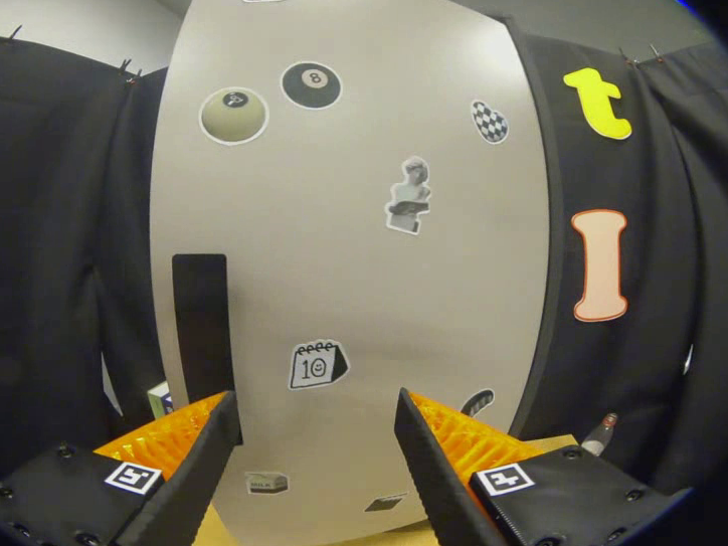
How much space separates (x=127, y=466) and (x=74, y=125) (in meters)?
1.031

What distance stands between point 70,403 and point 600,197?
4.918 ft

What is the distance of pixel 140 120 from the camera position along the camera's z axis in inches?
27.10

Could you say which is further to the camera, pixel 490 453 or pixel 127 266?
pixel 127 266

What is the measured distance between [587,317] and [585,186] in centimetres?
35.3

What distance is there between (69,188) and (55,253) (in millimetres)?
208

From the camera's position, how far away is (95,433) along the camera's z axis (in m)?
0.599

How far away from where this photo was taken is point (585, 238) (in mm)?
646

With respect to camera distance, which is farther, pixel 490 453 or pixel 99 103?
pixel 99 103

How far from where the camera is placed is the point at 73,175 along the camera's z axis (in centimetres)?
58.7

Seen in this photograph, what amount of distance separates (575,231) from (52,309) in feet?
4.258

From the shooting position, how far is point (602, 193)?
0.626 m

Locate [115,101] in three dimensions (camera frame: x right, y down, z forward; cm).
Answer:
(-75.2, -62.2, 66.4)

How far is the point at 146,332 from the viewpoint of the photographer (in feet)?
2.394

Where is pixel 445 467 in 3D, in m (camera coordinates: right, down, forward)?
(0.030, 0.074, 0.090)

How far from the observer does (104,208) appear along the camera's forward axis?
0.688m

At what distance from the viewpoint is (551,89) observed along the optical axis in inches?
24.53

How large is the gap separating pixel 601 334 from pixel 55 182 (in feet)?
4.777

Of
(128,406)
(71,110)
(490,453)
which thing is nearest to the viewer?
(490,453)

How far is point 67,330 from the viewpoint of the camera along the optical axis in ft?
1.922

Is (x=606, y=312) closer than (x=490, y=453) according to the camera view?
No

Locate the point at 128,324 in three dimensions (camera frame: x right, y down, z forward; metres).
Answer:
(-0.636, 0.166, 0.722)

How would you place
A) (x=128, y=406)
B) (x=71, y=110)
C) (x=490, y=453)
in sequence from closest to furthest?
(x=490, y=453), (x=71, y=110), (x=128, y=406)
